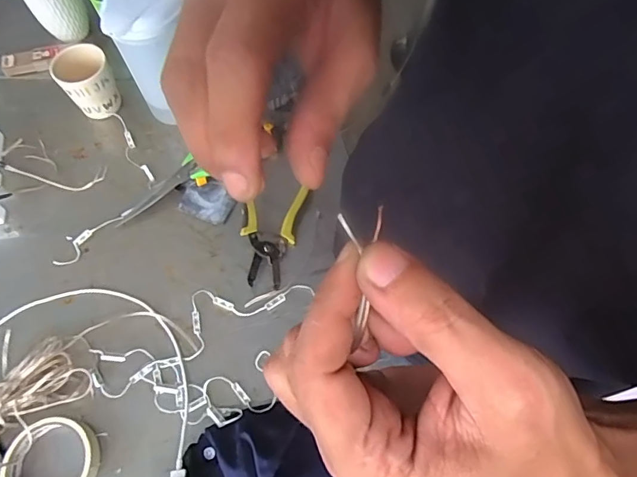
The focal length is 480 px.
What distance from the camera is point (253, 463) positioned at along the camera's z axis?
463mm

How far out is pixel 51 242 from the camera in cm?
60.6

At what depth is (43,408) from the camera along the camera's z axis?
509 mm

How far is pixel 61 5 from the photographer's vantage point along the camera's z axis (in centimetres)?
68.1

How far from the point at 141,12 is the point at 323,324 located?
502mm

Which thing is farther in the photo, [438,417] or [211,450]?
[211,450]

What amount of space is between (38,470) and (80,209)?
0.31 m

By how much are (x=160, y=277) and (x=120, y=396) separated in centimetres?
14.0

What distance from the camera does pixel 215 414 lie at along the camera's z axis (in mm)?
521

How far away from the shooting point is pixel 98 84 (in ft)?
2.09

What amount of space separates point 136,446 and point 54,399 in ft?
0.34

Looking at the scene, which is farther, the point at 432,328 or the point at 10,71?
the point at 10,71

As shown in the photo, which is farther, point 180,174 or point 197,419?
point 180,174

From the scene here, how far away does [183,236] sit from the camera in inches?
23.82

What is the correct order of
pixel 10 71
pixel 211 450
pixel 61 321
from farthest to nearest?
pixel 10 71, pixel 61 321, pixel 211 450

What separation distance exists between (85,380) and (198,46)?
1.613ft

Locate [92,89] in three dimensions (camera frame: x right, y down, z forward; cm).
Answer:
(-30.7, -20.2, 63.1)

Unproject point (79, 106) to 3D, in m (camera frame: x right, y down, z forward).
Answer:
(-0.345, -0.191, 0.672)

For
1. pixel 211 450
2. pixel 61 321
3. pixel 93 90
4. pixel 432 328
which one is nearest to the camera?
pixel 432 328

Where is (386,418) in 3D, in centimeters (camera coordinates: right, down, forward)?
(2.2, 5.8, 15.7)

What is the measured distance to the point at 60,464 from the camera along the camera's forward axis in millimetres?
517

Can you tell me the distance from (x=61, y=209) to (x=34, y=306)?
0.450 feet

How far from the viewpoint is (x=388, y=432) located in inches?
6.07
